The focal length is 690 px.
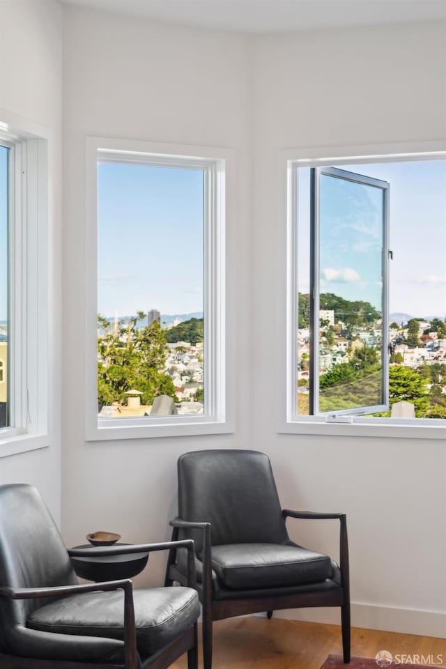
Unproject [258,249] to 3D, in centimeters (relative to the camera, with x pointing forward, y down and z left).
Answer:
(370, -45, -19)

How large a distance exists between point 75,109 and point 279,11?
1.10m

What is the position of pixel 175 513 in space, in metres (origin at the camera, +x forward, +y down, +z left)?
(3.57, 0.92, 0.24)

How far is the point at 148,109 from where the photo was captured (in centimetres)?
352

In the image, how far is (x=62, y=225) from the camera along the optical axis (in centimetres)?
338

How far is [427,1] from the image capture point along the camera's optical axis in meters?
3.23

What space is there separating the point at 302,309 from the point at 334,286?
22cm

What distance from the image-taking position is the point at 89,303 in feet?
11.2

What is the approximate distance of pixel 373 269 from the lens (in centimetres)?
376

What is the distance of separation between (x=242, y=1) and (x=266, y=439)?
2.18m

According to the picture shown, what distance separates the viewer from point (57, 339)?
3318 mm

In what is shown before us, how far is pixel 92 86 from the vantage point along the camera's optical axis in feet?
11.3

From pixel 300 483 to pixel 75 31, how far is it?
8.32 ft

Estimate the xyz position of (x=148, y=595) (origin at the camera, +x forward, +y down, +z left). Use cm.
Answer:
(245, 92, 26)

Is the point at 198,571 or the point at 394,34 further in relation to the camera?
the point at 394,34

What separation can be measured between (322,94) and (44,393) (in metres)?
2.05

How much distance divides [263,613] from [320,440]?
95cm

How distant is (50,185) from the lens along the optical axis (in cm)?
326

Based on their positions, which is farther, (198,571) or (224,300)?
(224,300)

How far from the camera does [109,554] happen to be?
2729 millimetres

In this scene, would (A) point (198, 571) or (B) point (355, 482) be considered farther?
(B) point (355, 482)
